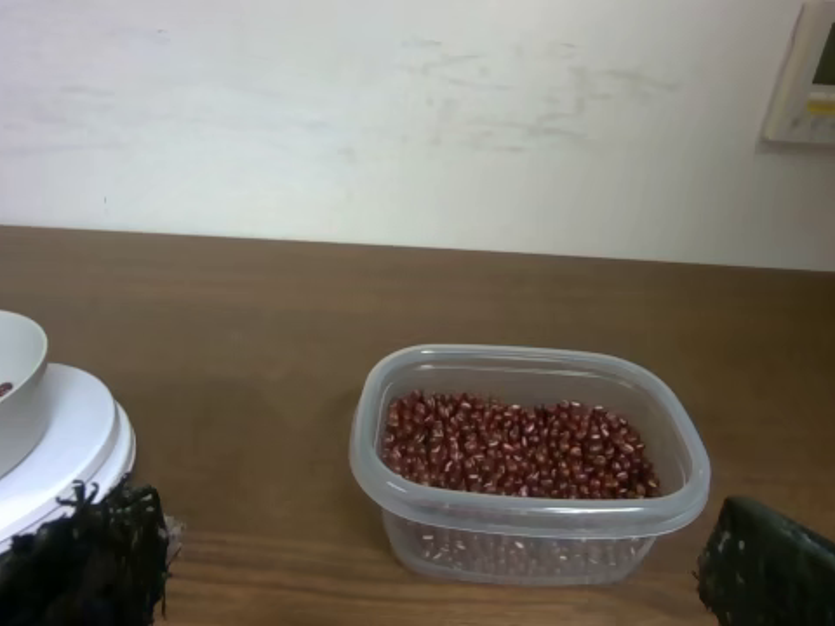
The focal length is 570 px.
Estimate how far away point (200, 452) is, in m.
0.337
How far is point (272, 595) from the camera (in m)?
0.260
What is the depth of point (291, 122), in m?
0.561
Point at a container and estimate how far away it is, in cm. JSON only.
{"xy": [477, 538], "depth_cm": 24.2}
